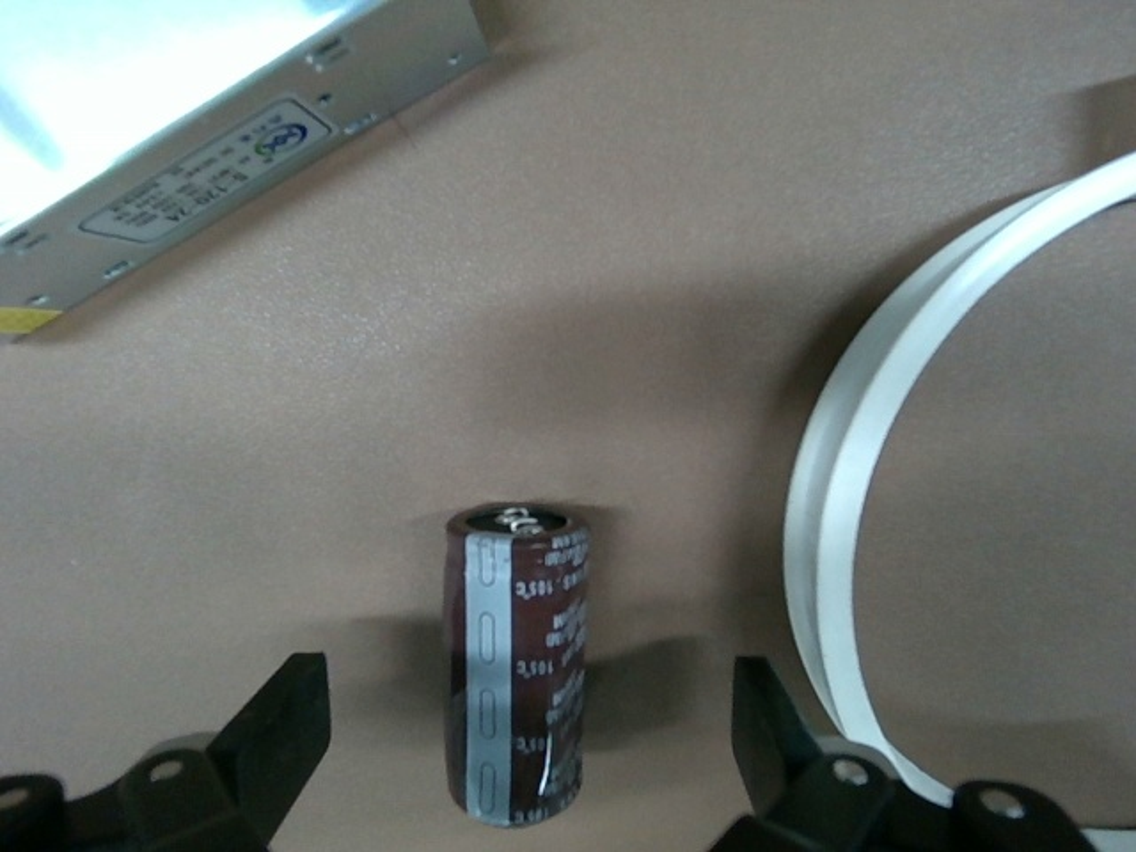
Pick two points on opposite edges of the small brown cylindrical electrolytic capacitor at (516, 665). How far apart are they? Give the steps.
Real size ~ 2.7 cm
Edges: (451, 663), (582, 668)
Apparent size = sqrt((582 - 451)**2 + (668 - 663)**2) = 131 px
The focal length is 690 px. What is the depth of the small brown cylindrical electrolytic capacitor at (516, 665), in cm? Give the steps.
Distance from the camera = focal length * real size / apparent size = 690 * 2.7 / 131 = 14.2 cm
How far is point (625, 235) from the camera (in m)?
0.15
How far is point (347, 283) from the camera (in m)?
0.15
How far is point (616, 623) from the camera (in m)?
0.16
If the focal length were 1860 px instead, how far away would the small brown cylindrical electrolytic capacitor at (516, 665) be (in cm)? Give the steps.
Distance from the camera = focal length * real size / apparent size = 1860 * 2.7 / 131 = 38.3 cm
